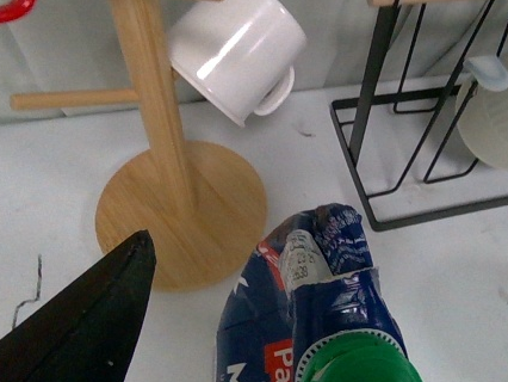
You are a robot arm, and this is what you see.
Input: Would a straight-line move of 5 centimetres from the gripper's fingertips be too short to reach the green cap at (359,374)?
[A] No
[B] Yes
Output: A
Input: To end up at the cup, should the green cap at (359,374) be nudged left or right?
[A] right
[B] left
Output: B
Input: Is the green cap at (359,374) closer to the camera or farther from it than the cup?
[A] closer
[B] farther
Output: A
